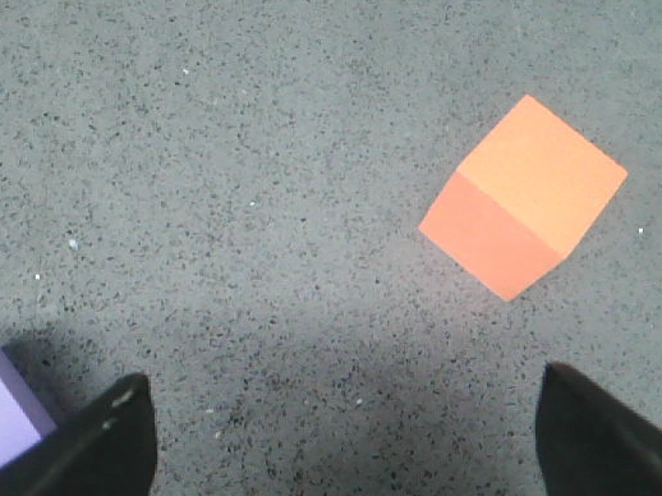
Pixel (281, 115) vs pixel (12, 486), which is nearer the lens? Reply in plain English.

Of pixel (12, 486) and pixel (281, 115), the one nearer the lens is pixel (12, 486).

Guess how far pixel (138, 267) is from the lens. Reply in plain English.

The range from the camera to pixel (138, 267) is 293 mm.

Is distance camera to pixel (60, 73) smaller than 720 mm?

Yes.

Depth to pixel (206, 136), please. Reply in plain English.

The picture puts pixel (206, 136) at a depth of 326 mm.

